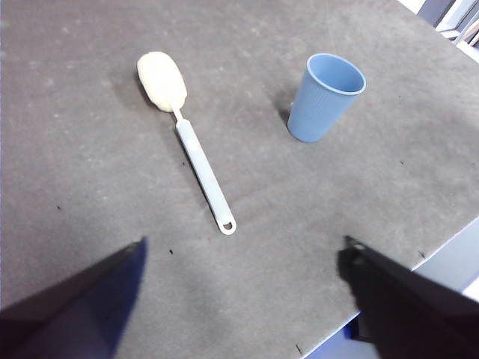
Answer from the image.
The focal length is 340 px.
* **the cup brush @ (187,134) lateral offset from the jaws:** Left 73 millimetres
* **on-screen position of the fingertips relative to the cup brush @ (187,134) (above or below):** Below
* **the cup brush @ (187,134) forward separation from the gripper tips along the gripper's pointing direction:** 305 millimetres
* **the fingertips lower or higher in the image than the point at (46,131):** Lower
